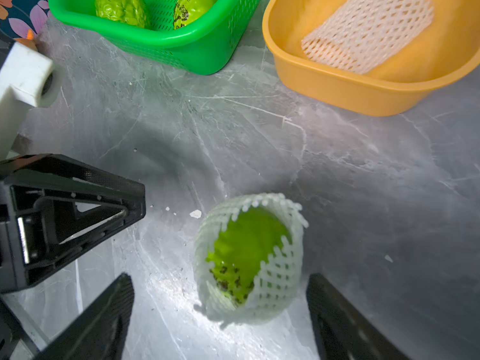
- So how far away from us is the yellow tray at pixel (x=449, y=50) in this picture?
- 0.194m
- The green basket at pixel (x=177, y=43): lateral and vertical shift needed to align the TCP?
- 0.034m to the left / 0.090m up
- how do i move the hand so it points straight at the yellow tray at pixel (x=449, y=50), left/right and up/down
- 0.210m to the right / 0.086m up
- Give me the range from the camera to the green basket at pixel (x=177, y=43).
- 0.192m
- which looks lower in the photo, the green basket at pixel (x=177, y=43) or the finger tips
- the finger tips
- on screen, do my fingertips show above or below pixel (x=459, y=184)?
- below
